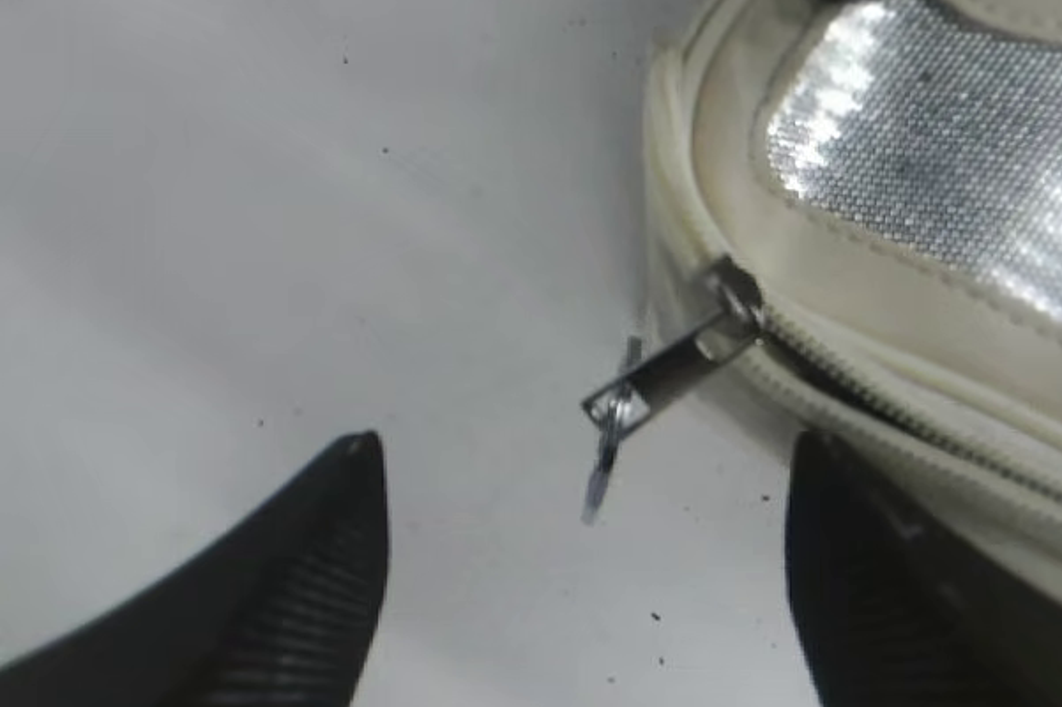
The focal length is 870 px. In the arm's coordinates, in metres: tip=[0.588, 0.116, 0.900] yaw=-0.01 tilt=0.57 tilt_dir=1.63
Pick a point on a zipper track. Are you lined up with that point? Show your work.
Zipper track: pixel (850, 377)
Going straight down, the gripper lands at: (597, 459)
Offset right in the image ≈ 0.036 m
Offset up in the image ≈ 0.015 m
Image right, in the arm's axes = (cos(yaw), sin(yaw)) = (cos(-0.01), sin(-0.01)) = (1.000, -0.010)
Image up, in the arm's axes = (-sin(yaw), cos(yaw)) = (0.010, 1.000)
Move = offset right * image right + offset up * image up = 0.036 * (1.000, -0.010) + 0.015 * (0.010, 1.000) = (0.036, 0.015) m
Goal = tip + move = (0.588, 0.116) + (0.036, 0.015) = (0.624, 0.131) m
Distance to move = sqrt(0.036^2 + 0.015^2) = 0.039 m
Lined up (within 0.02 m)? 0.039 >= 0.02, so no
